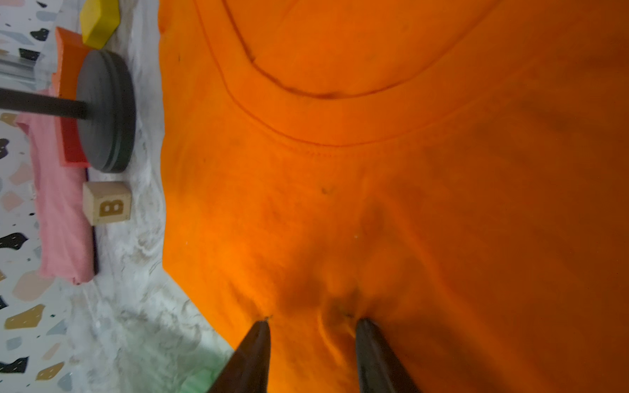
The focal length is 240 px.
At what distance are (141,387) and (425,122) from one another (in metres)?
0.365

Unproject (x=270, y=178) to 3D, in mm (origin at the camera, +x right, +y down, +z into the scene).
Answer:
(-20, -7, 107)

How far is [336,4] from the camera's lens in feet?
0.270

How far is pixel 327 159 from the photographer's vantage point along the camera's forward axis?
0.090 meters

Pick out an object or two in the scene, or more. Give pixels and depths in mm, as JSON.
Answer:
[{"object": "post", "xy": [105, 109], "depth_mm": 211}, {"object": "yellow block", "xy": [100, 17], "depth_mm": 214}]

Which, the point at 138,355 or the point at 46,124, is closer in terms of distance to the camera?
the point at 138,355

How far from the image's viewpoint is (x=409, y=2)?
0.070 metres

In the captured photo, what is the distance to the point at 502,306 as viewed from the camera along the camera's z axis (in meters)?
0.064

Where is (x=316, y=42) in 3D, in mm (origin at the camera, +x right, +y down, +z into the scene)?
(1, -53, 88)

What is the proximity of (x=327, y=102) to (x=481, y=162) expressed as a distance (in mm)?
52

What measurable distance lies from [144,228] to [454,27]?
10.49 inches

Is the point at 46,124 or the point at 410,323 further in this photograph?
the point at 46,124

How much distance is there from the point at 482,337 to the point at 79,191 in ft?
1.393

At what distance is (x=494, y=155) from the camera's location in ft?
0.207

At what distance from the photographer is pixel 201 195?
142 mm

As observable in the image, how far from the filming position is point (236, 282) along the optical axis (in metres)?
0.127

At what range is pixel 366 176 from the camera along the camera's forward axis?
0.083 meters

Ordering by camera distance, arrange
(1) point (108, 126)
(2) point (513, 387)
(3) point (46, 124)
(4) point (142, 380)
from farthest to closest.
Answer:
(3) point (46, 124), (4) point (142, 380), (1) point (108, 126), (2) point (513, 387)
